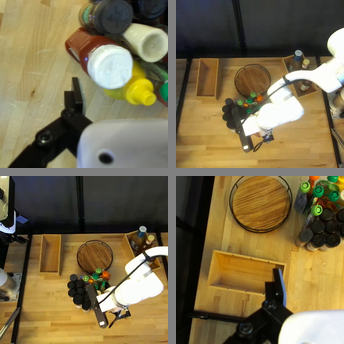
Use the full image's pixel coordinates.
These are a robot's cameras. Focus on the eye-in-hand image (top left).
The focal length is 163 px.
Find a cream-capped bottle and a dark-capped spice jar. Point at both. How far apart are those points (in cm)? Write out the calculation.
Cream-capped bottle: at (152, 43), depth ≈ 20.3 cm
Dark-capped spice jar: at (114, 17), depth ≈ 20.4 cm
Gap in the image plane ≈ 5.7 cm
Depth gap = 20.4 - 20.3 = 0.1 cm
Total distance = sqrt(gap in the image plane^2 + depth gap^2) = sqrt(5.7^2 + 0.1^2) = 5.7 cm
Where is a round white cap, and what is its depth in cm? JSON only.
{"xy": [110, 66], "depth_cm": 18.9}
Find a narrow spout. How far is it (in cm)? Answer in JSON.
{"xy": [144, 90], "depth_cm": 21.4}
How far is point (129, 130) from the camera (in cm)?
8.5
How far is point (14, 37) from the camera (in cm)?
30.2
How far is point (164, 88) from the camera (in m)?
0.215
